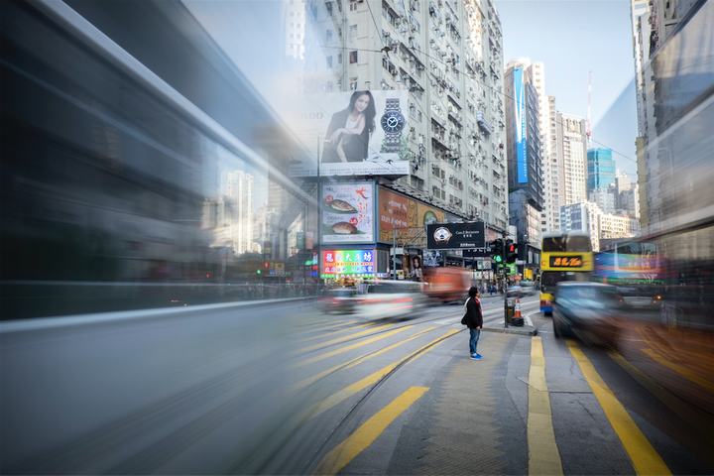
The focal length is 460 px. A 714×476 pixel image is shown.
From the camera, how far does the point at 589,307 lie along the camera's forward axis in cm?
1117

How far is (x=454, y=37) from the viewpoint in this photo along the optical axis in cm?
4906

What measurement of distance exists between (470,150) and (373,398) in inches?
1950

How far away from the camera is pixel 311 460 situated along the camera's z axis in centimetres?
367

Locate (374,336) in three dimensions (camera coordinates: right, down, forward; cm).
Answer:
(47, 267, 1242)

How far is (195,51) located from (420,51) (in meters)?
42.4

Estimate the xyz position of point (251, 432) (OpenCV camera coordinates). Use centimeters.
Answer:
(-68, 125, 296)

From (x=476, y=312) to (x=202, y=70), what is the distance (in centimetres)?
758

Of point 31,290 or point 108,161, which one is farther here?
point 108,161

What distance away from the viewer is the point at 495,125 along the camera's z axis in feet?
209

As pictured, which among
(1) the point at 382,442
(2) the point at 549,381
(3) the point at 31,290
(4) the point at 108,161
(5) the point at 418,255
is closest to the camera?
(3) the point at 31,290

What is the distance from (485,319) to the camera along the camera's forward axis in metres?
18.0

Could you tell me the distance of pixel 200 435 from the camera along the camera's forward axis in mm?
2369

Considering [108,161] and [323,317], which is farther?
[323,317]

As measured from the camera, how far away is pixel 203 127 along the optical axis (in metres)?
2.53

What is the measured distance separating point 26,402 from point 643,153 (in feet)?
20.0

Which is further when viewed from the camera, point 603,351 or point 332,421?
point 603,351

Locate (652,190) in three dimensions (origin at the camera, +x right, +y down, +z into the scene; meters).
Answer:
(3.38, -0.54, 5.26)

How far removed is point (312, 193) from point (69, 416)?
297 cm

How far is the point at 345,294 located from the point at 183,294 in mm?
13339

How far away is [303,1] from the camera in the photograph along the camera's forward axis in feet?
10.8

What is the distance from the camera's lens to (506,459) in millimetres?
3822

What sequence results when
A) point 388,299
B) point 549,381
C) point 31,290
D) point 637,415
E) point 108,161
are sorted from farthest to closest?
point 388,299
point 549,381
point 637,415
point 108,161
point 31,290
